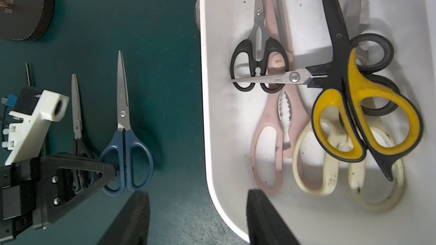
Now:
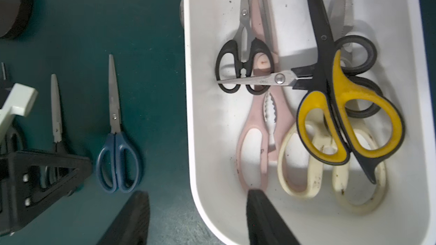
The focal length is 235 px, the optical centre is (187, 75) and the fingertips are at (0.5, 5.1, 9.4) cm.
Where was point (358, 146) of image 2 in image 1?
[374, 143]
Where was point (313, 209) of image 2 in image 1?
[328, 207]
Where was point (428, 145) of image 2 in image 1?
out of view
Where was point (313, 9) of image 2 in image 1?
[328, 7]
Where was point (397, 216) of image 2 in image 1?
[415, 214]
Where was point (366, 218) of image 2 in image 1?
[383, 216]
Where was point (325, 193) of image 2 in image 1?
[341, 190]
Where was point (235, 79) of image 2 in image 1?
[249, 77]
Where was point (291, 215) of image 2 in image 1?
[306, 213]
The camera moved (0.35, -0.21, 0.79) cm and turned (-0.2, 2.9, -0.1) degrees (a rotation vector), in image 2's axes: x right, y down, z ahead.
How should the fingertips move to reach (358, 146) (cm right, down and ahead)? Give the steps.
In image 1: (374, 143)
Lens distortion: small
Corrected for the turn = (374, 143) rotated by (0.2, -2.9, 0.1) degrees = (355, 140)
Parallax in y = 140 - 146 = -6 px, too small to triangulate
Depth: about 18.0 cm
Right of the camera: about 13.1 cm
Down from the camera: about 5.1 cm
Offset = (right, down, depth) - fingertips = (13.1, 5.1, 18.0) - (0.5, 5.1, 9.4) = (12.6, 0.0, 8.6) cm
Between the fingers? no
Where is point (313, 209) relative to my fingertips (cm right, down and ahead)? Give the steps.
In image 1: (328, 207)
Lens distortion: small
Corrected for the turn = (328, 207) rotated by (0.2, -2.9, 0.1) degrees = (312, 202)
Parallax in y = 202 - 209 = -7 px, too small to triangulate
Depth: about 21.7 cm
Right of the camera: about 11.6 cm
Down from the camera: about 11.6 cm
Offset = (right, down, depth) - fingertips = (11.6, 11.6, 21.7) - (0.5, 5.1, 9.4) = (11.1, 6.5, 12.3) cm
Between the fingers? no
